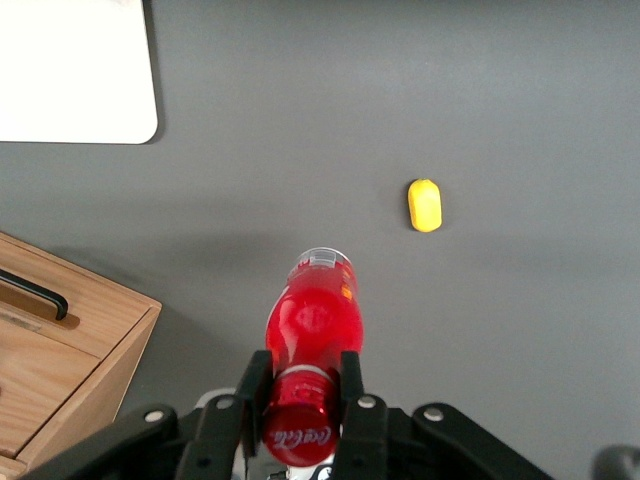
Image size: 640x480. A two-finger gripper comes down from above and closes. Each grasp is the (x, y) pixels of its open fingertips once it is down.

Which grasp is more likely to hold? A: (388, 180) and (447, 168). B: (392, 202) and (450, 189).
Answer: B

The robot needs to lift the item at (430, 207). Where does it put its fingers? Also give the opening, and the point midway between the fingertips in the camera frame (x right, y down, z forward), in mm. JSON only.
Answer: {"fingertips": [[401, 206], [442, 200]], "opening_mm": 62, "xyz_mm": [149, -56, 590]}

